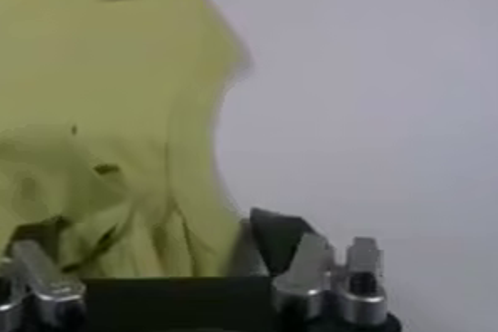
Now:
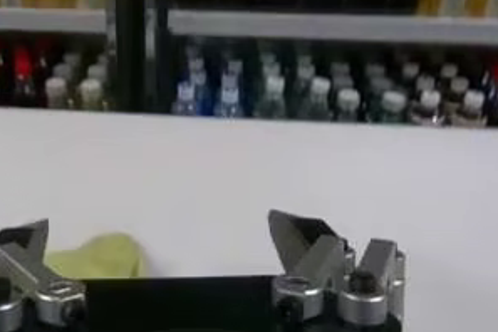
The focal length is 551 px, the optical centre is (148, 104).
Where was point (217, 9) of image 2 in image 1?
out of view
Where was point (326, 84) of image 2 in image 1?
out of view
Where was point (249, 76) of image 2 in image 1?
out of view
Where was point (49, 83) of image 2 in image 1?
out of view
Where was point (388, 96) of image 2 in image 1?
out of view
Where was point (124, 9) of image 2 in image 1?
out of view
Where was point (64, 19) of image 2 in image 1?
out of view
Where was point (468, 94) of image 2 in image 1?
out of view
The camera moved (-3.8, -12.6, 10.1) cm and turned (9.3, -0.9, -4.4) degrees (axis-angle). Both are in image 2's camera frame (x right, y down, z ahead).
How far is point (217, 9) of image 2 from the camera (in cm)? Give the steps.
In image 1: out of view, so can't triangulate
Depth ~ 95.2 cm
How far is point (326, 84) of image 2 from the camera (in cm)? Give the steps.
In image 1: out of view, so can't triangulate
Depth ~ 99.7 cm
